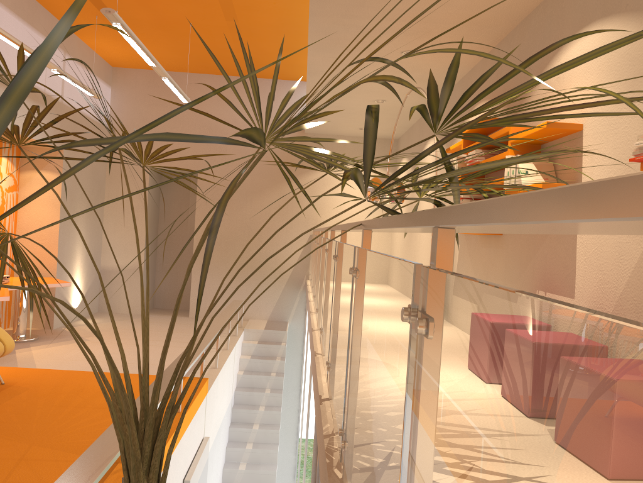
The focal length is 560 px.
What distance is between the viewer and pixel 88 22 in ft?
24.9

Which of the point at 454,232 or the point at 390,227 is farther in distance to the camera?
the point at 390,227

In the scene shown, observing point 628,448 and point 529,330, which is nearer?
point 628,448

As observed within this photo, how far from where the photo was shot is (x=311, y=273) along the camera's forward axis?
8.09 m

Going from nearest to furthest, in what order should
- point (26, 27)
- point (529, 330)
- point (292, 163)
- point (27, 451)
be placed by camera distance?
point (529, 330) → point (292, 163) → point (27, 451) → point (26, 27)

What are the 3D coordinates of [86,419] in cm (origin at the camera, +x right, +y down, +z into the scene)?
(-175, 132, 415)

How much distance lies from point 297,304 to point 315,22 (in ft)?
19.8

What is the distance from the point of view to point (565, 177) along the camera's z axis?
3.45 meters

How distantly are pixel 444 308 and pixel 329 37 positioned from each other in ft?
15.5

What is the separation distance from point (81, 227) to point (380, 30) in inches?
243

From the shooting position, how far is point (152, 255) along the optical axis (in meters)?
10.4

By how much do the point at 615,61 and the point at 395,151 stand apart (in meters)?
7.02

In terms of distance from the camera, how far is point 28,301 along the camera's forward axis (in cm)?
803

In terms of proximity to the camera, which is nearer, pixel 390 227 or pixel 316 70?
pixel 390 227

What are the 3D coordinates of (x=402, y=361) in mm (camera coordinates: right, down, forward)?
(135, 200, 930)

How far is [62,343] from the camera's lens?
7.24 meters

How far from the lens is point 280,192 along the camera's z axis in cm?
989

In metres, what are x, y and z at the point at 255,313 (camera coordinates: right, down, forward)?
(-1.18, 1.28, 9.91)

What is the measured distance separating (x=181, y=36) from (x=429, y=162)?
3.94 metres

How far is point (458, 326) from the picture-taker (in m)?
0.62

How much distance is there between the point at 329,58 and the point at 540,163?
2.75 meters

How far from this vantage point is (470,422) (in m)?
0.56

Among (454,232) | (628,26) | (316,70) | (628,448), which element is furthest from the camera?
(316,70)
